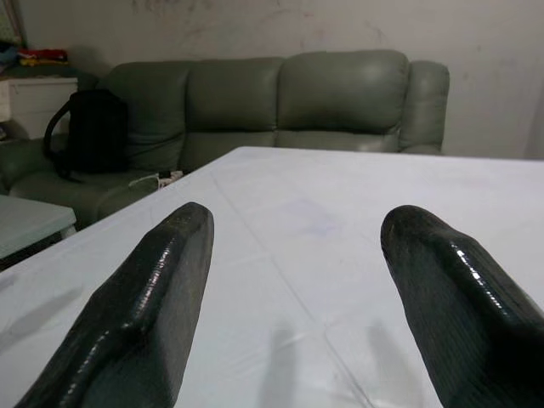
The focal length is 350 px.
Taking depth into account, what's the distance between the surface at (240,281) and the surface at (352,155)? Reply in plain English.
Going straight from the surface at (240,281) to the surface at (352,155) covers 58.2 centimetres.
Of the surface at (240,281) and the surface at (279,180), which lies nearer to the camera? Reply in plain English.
Out of the surface at (240,281) and the surface at (279,180), closest to the camera is the surface at (240,281).
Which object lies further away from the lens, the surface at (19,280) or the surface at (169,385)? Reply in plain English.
Looking at the surface at (19,280) and the surface at (169,385), the one further back is the surface at (19,280).
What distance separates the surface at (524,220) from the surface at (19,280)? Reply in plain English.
The segment joining the surface at (524,220) and the surface at (19,280) has a length of 53.7 centimetres.
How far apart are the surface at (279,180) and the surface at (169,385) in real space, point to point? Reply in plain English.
In the real scene, the surface at (279,180) and the surface at (169,385) are separated by 52.2 centimetres, point to point.
